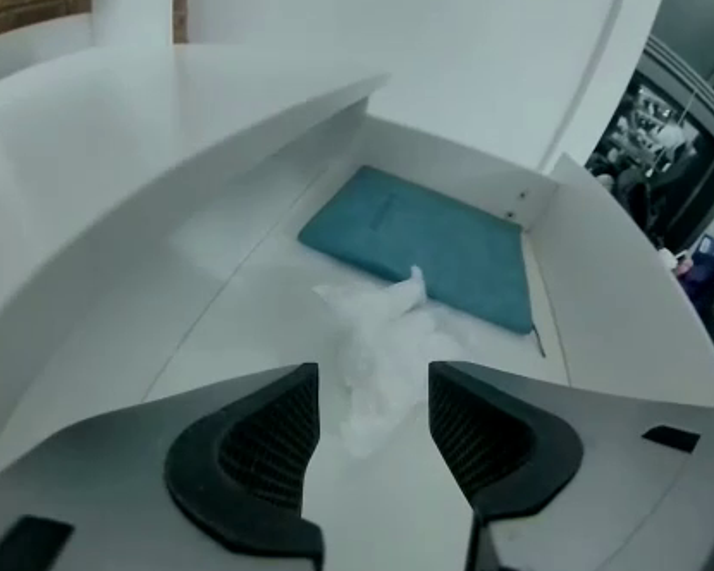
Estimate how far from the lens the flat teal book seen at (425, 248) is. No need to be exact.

0.23 metres

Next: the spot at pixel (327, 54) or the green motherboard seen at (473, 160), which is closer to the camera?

no green motherboard in view

